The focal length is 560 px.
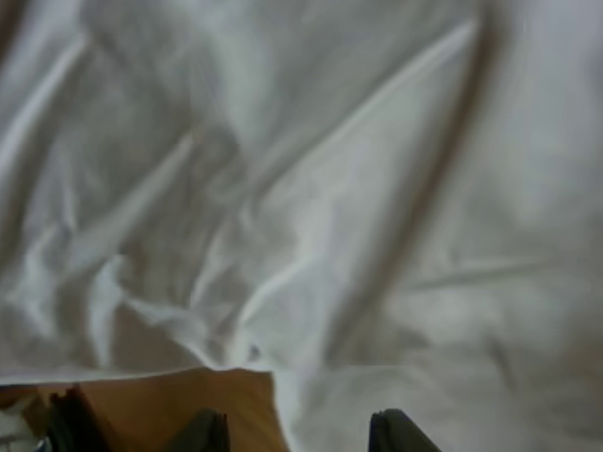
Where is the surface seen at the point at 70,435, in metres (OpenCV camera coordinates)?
(-0.170, 0.155, 0.409)

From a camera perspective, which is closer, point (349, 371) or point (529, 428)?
point (529, 428)

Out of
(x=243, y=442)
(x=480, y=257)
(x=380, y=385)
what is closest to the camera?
(x=480, y=257)

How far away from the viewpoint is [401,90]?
0.697 feet

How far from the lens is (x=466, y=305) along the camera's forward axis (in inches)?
7.82

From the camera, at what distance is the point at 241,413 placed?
292 millimetres

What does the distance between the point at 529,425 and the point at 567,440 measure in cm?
1.2

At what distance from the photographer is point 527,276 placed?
18.3 cm

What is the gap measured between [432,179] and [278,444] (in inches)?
6.03

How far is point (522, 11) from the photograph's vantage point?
0.18 m

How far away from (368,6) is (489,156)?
0.08 meters

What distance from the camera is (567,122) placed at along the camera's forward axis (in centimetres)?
17.2

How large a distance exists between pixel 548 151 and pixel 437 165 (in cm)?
3.9

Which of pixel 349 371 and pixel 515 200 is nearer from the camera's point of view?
pixel 515 200

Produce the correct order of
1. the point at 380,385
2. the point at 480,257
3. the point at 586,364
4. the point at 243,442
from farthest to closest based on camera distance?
the point at 243,442 → the point at 380,385 → the point at 480,257 → the point at 586,364

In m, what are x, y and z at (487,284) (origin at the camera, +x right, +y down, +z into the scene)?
(0.064, 0.020, 0.192)

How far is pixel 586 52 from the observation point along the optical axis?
16.7 centimetres

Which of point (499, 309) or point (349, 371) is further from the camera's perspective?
point (349, 371)

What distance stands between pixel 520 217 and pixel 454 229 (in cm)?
2.4

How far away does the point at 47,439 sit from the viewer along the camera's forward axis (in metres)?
0.43

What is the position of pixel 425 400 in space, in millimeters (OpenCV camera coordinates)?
(47, 66, 212)

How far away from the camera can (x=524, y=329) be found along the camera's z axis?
0.605 feet
